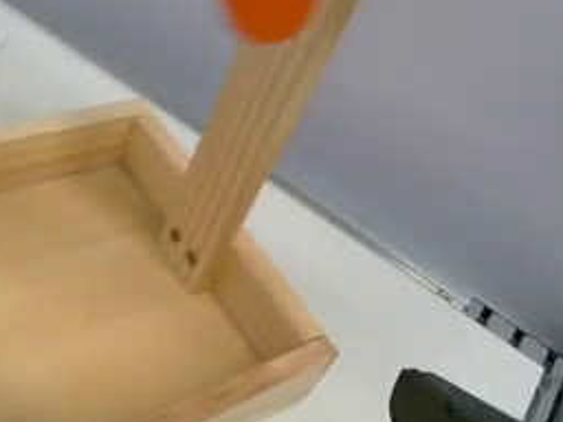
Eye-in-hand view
- pixel (456, 67) depth: 66.3 centimeters
- pixel (526, 291) depth: 72.6 centimeters
- pixel (324, 297) depth: 61.9 centimeters
- pixel (113, 7) depth: 77.7 centimeters
- pixel (1, 321) depth: 49.4 centimeters
- pixel (502, 328) depth: 70.0 centimeters
- sensor-to-pixel (524, 38) distance: 63.1 centimeters
